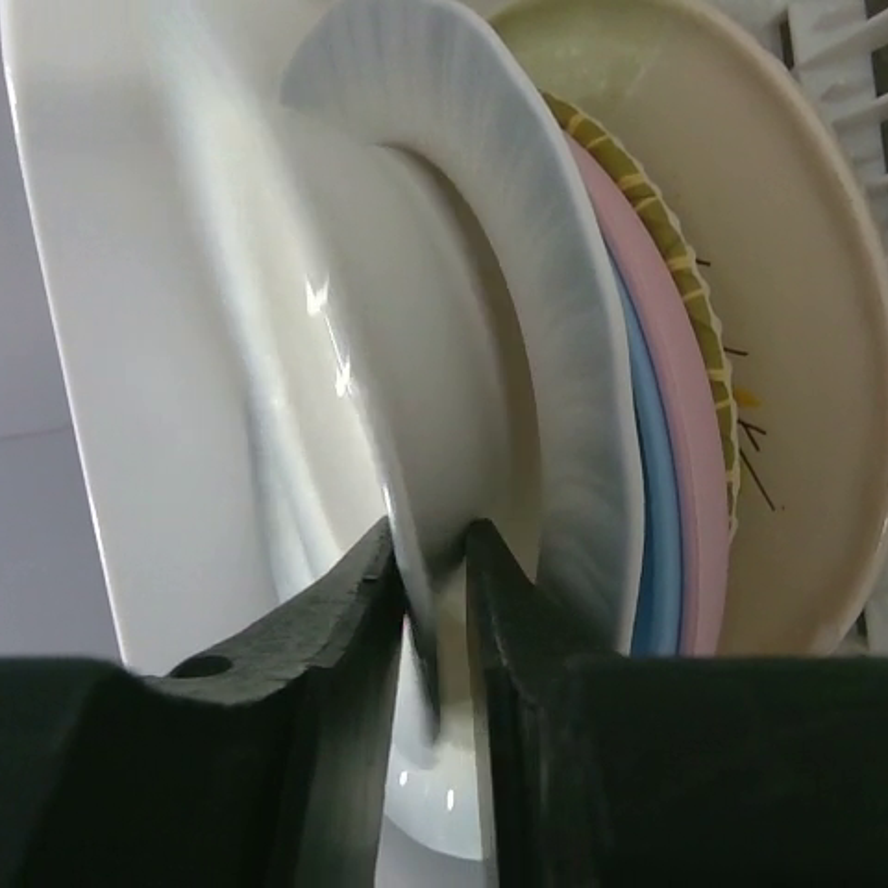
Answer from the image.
Input: Dragging the gold-patterned plate located at (622, 167) to the right in the image: toward the centre or away from the centre?
Output: away from the centre
Input: Would the pink plate located at (672, 341) sit on the left once the photo is rotated through 180 degrees?
Output: yes
Input: Is the claim 'the gold-patterned plate located at (622, 167) is not on the left side of the photo' correct?
Output: yes
